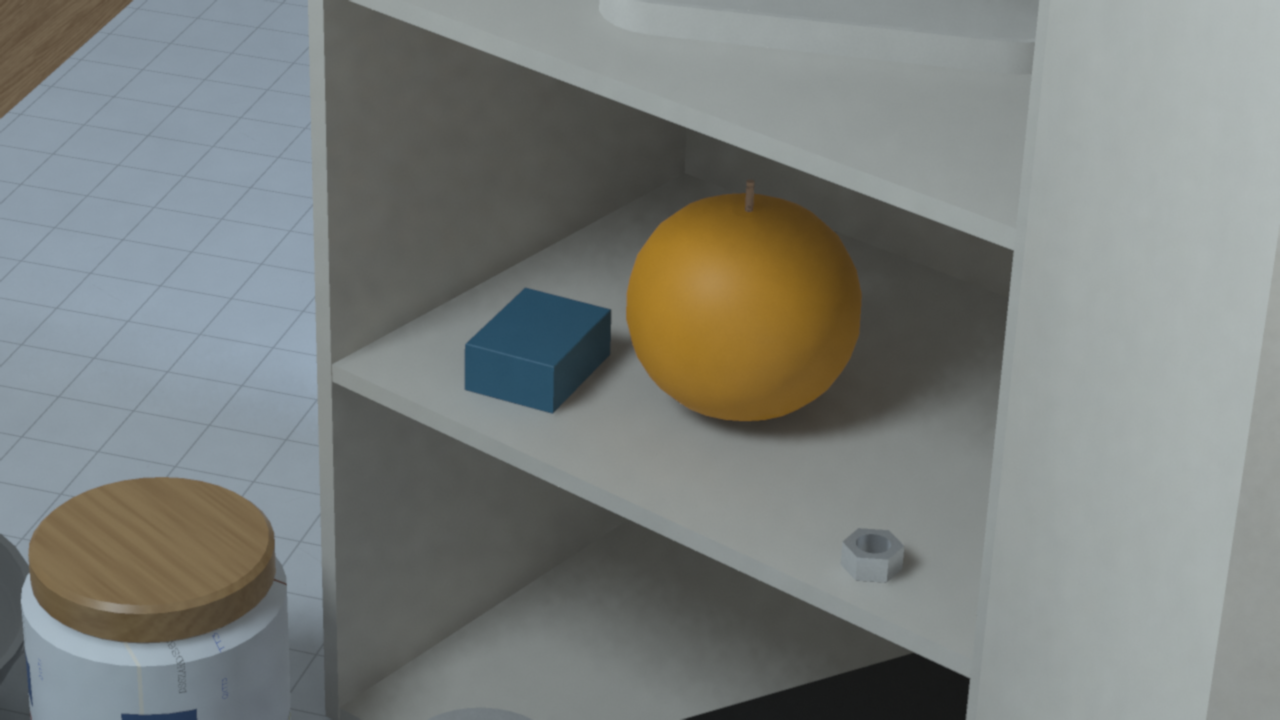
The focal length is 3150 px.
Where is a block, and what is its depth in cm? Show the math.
Position in the image: (538, 350)
Edge pixels: (475, 334), (599, 365)
Apparent size = sqrt((599 - 475)^2 + (365 - 334)^2) = 128 px
True size: about 4.4 cm
Distance from the camera = focal length * true size / apparent size = 3150 * 4.4 / 128 = 108.3 cm
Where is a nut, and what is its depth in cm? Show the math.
Position in the image: (872, 555)
Edge pixels: (841, 553), (902, 557)
Apparent size = sqrt((902 - 841)^2 + (557 - 553)^2) = 61 px
True size: about 1.8 cm
Distance from the camera = focal length * true size / apparent size = 3150 * 1.8 / 61 = 93.0 cm
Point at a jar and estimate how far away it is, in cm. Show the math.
Position in the image: (156, 607)
Edge pixels: (21, 598), (286, 598)
Apparent size = 286 - 21 = 265 px
True size: about 8.7 cm
Distance from the camera = focal length * true size / apparent size = 3150 * 8.7 / 265 = 103.4 cm
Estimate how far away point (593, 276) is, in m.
1.098
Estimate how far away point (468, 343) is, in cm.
101.9
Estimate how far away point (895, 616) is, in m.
0.924
